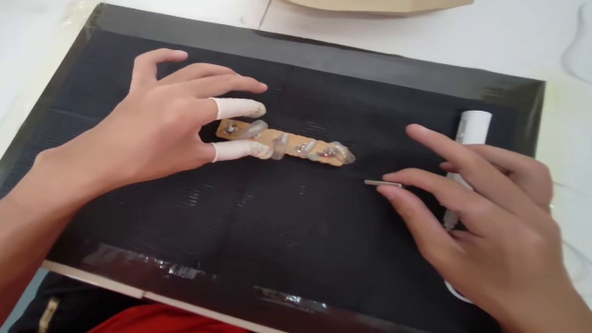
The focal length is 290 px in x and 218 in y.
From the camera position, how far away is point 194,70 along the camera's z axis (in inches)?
7.08

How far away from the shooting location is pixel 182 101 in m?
0.152

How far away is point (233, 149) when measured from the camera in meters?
0.207

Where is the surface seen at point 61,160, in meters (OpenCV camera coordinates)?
(-0.138, -0.002, 0.146)

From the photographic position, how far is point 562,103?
1.062 feet

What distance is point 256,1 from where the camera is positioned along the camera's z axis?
0.269m

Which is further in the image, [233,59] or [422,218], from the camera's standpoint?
[233,59]

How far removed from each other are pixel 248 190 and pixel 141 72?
0.512 ft

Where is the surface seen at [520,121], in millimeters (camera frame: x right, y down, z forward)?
(191, -57, 313)

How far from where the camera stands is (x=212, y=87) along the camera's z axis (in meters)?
0.177

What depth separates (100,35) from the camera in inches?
9.17

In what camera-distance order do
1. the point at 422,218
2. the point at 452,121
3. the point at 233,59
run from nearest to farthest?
the point at 422,218 < the point at 233,59 < the point at 452,121

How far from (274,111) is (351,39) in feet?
0.410

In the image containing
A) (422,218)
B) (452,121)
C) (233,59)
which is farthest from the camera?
(452,121)

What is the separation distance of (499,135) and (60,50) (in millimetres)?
433

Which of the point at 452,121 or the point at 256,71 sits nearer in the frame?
the point at 256,71

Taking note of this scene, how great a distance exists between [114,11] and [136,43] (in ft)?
0.196

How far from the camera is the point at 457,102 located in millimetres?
302

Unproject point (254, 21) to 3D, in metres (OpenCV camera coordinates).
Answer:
(-0.039, -0.197, 0.270)

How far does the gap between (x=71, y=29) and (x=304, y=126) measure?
278mm

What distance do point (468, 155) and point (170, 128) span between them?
0.186m

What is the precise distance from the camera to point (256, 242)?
0.258 m
